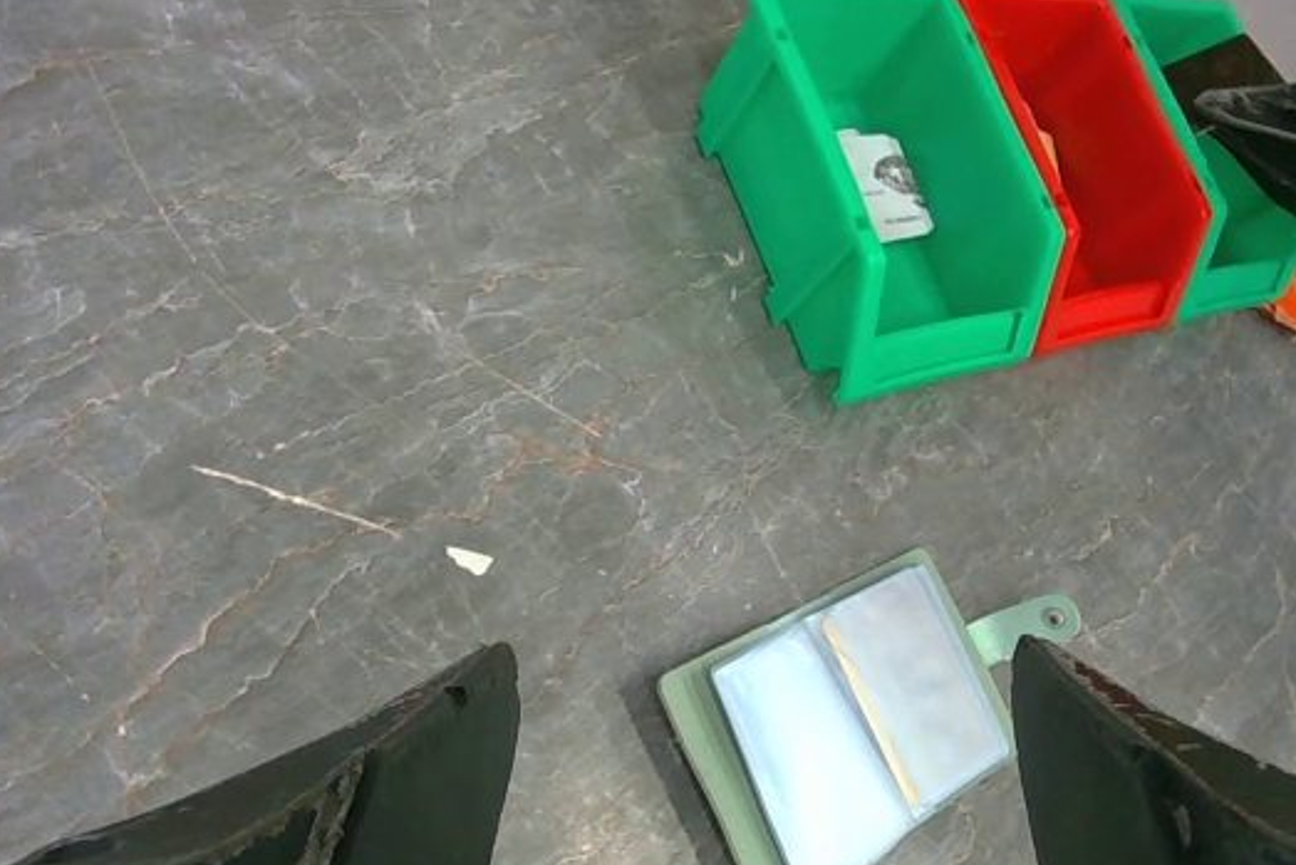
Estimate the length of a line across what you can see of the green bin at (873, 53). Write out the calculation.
Actual span ≈ 13.2 cm
Edges: (747, 220), (1008, 112)
Span in the image = √((1008 − 747)² + (220 − 112)²) = 282 px
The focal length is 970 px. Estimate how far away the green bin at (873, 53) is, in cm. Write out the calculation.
Distance from the camera = focal length × actual span / span in the image = 970 × 13.2 / 282 = 45.4 cm
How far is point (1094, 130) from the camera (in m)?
0.548
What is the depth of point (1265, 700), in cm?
53.7
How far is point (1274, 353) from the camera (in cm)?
64.2
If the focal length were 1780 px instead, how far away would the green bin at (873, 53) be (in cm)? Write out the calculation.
Distance from the camera = focal length × actual span / span in the image = 1780 × 13.2 / 282 = 83.3 cm
